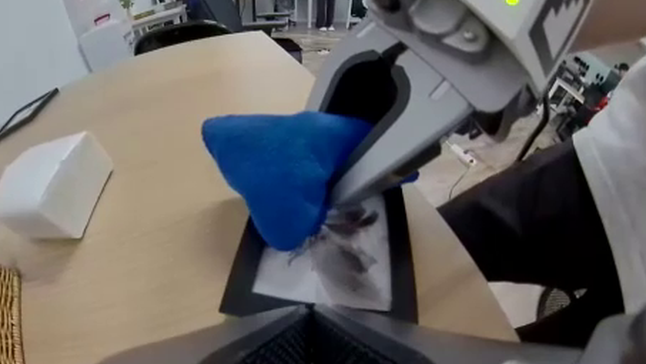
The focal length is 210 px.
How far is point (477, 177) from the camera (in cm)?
126.2
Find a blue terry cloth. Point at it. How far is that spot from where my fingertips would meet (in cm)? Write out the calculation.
Where the fingertips would meet: pixel (315, 302), depth ≈ 11.0 cm
Blue terry cloth: pixel (278, 160), depth ≈ 11.0 cm
Ahead = object depth - fingertip depth = 11.0 - 11.0 = 0.0 cm
Right of the fingertips ≈ -2.0 cm
Down from the fingertips ≈ -7.6 cm
Straight-line distance = sqrt(ahead^2 + right^2 + down^2) = sqrt(0.0^2 + (-2.0)^2 + (-7.6)^2) = 7.9 cm
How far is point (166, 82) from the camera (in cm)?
31.0
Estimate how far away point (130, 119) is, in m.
0.242
